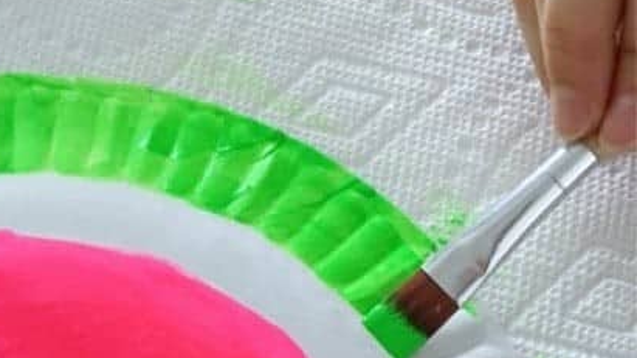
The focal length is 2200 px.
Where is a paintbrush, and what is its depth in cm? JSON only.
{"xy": [475, 254], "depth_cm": 44.8}
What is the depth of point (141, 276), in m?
0.444
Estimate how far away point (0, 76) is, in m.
0.472
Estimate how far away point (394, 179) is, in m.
0.468
